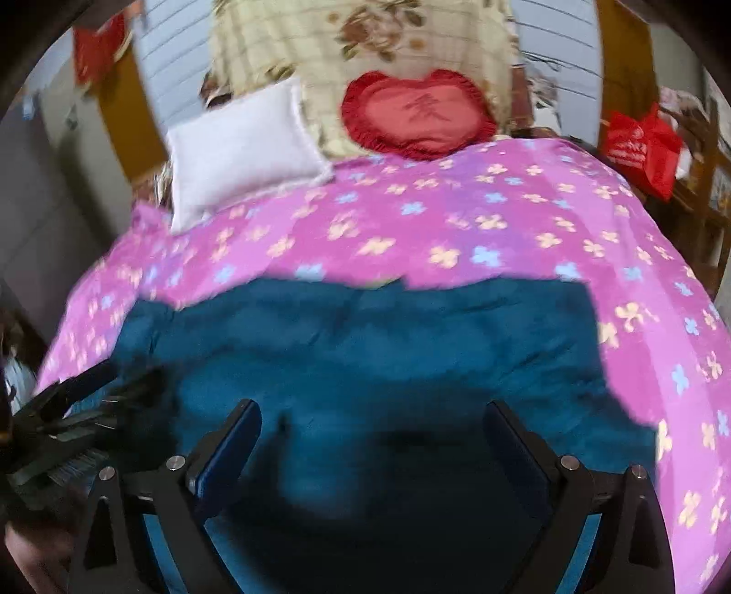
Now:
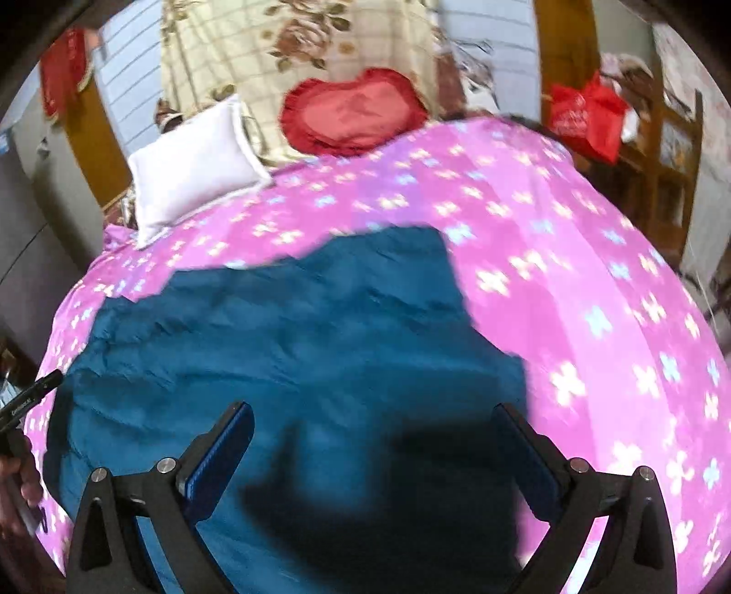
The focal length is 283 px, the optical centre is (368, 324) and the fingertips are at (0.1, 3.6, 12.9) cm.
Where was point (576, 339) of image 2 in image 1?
[667, 396]
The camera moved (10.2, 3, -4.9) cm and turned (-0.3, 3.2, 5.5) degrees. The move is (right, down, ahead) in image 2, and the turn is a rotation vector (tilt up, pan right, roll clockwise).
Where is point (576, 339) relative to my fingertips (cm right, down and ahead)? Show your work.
Match in image 1: (667, 396)
Lens distortion: too large to triangulate
Estimated depth ~ 22.1 cm
Right of the camera ~ 20.3 cm
Down from the camera ~ 1.5 cm
From the fingertips = (right, down, depth) - fingertips = (20.3, 1.5, 22.1) - (0.1, 3.6, 12.9) = (20.2, -2.1, 9.2) cm
Would the fingertips close on that exact spot? no
